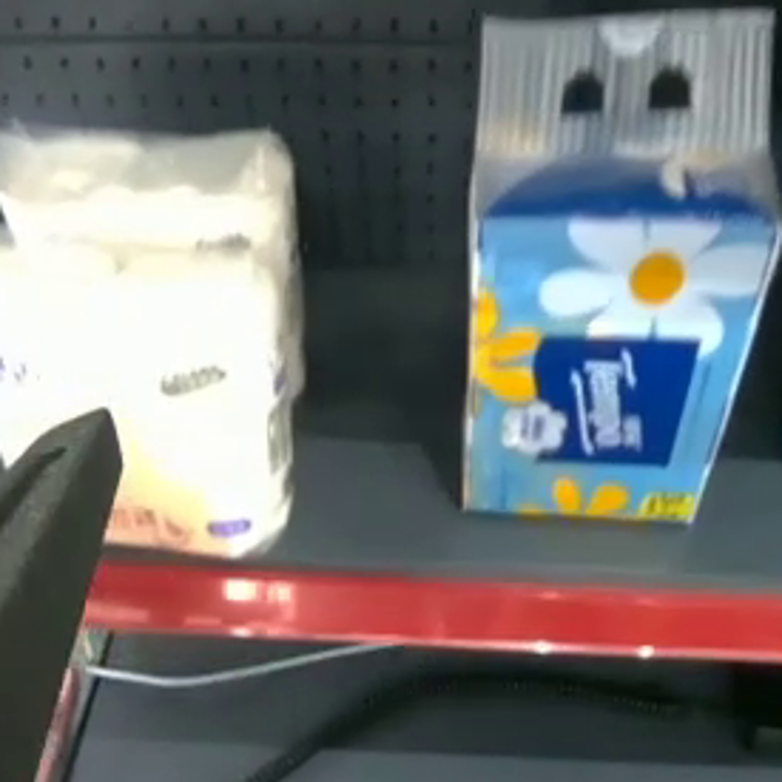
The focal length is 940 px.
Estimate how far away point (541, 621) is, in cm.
51.9
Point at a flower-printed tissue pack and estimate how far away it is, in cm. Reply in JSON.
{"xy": [627, 214], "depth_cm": 40.6}
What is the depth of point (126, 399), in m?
0.46
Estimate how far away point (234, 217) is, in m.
0.50
